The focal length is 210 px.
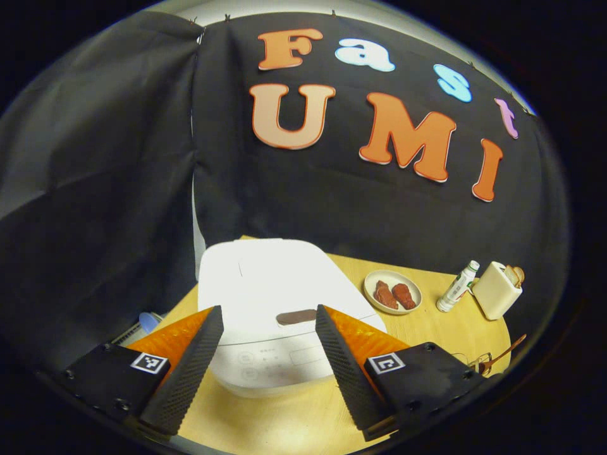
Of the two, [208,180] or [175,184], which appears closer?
[175,184]

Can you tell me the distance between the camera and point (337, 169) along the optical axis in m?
0.712

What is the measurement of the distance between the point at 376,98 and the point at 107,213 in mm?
1014

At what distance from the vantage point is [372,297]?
50.9 centimetres

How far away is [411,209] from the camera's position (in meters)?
0.720

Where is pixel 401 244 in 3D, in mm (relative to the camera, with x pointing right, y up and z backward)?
(420, -80, -790)

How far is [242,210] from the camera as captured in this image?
959 millimetres

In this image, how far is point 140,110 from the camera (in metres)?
0.405

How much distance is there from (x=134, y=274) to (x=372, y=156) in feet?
3.425

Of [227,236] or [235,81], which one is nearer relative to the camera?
[235,81]

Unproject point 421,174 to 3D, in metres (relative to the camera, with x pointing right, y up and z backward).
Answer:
(0.455, 0.222, -0.650)

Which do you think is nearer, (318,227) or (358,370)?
(358,370)

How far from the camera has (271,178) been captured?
773 mm

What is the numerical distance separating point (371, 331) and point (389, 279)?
58.6cm

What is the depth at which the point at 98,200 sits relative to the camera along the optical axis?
1.184ft

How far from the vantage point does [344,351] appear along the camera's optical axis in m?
0.087

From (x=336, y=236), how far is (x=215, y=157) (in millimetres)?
655
